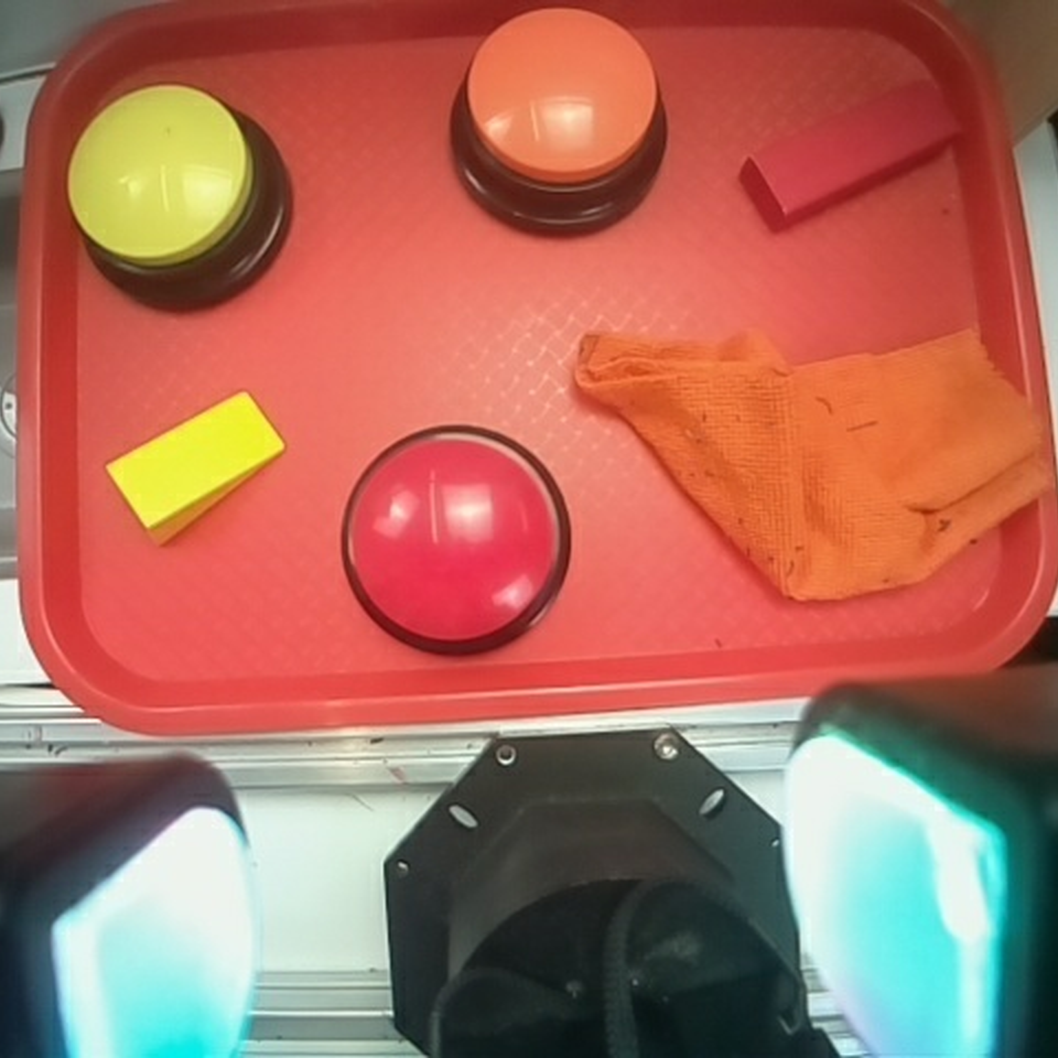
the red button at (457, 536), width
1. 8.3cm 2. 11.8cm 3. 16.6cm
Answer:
1. 8.3cm
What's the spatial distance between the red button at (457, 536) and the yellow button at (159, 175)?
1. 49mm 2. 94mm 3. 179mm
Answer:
3. 179mm
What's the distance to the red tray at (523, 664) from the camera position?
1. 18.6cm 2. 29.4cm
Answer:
2. 29.4cm
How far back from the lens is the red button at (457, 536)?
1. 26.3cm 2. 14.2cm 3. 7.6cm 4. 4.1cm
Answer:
1. 26.3cm
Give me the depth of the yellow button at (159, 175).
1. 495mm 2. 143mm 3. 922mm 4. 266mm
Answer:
4. 266mm
